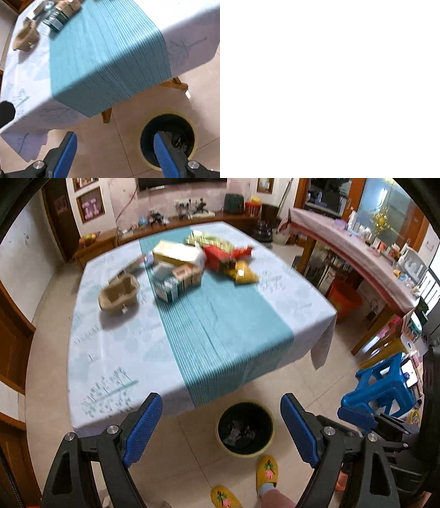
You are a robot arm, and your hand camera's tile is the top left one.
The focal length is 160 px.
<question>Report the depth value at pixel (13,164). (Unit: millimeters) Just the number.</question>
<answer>1185</answer>
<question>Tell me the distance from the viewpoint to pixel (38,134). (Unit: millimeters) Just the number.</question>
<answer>420</answer>
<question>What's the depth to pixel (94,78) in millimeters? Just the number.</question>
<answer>268</answer>
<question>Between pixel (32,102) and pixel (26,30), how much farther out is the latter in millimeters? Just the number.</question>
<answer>113</answer>
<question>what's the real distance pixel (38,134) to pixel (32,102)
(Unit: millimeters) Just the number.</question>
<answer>166</answer>
